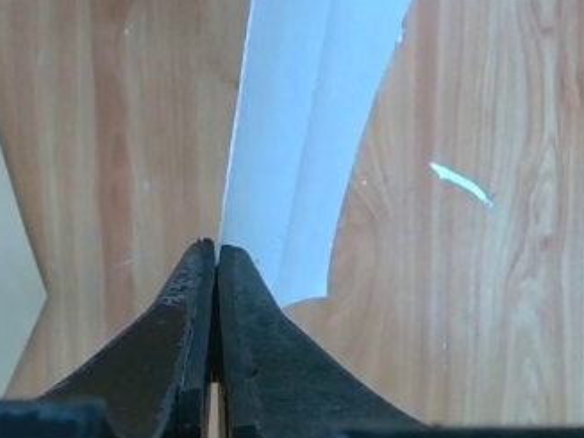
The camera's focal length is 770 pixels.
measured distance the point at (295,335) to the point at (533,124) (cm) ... 27.3
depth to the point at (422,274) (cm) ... 35.4
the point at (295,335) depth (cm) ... 10.0
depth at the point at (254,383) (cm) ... 8.4
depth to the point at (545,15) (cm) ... 34.0
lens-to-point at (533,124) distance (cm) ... 34.6
